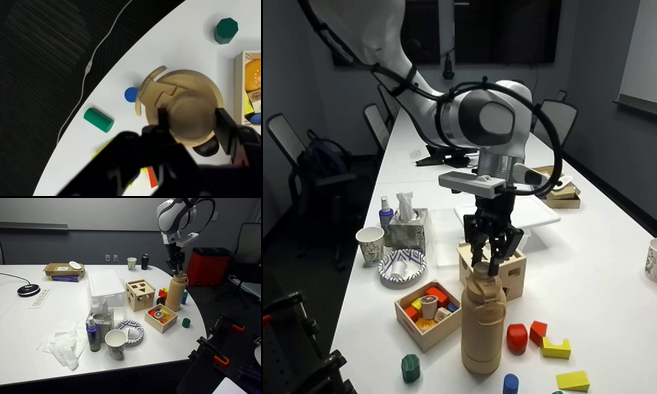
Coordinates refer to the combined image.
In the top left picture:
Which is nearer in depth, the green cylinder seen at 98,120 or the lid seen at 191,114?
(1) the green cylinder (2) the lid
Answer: 2
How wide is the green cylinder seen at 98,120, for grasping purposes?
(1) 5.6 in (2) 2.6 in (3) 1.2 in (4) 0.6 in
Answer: 3
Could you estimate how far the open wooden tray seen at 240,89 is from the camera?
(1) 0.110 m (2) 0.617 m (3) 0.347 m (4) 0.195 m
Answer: 3
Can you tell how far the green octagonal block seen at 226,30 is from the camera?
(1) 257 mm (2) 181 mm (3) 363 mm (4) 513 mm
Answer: 3
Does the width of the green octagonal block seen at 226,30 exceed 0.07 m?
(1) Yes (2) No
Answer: 2
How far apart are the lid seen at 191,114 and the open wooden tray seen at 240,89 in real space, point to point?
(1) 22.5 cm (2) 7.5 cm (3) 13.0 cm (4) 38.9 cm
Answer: 1
